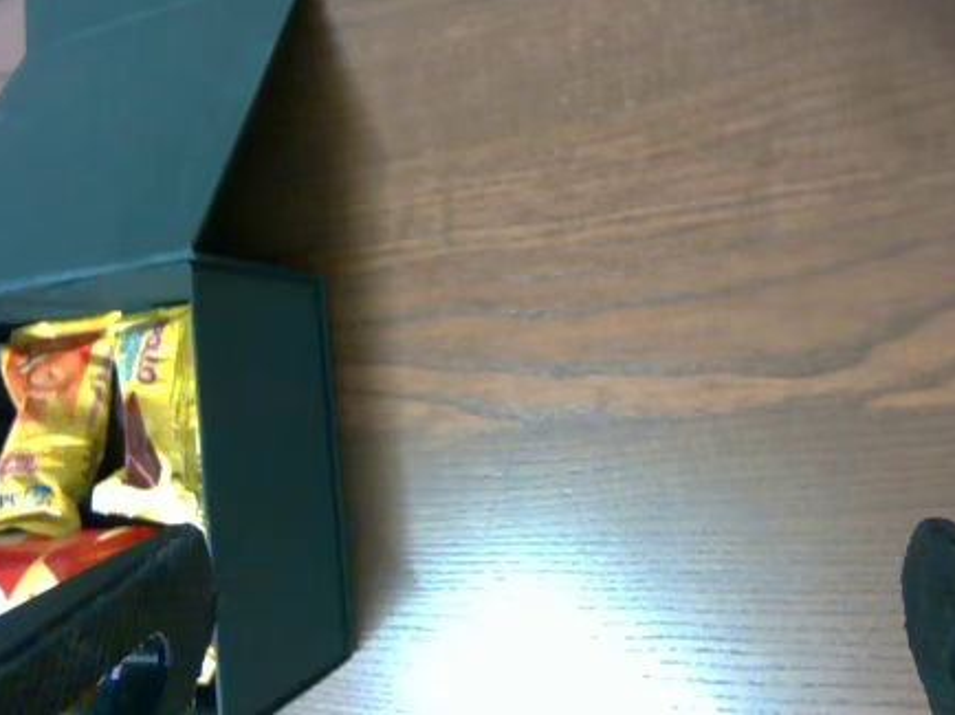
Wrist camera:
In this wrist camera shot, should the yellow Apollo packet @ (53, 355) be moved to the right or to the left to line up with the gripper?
right
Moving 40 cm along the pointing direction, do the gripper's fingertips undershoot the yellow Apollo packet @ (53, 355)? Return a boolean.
false
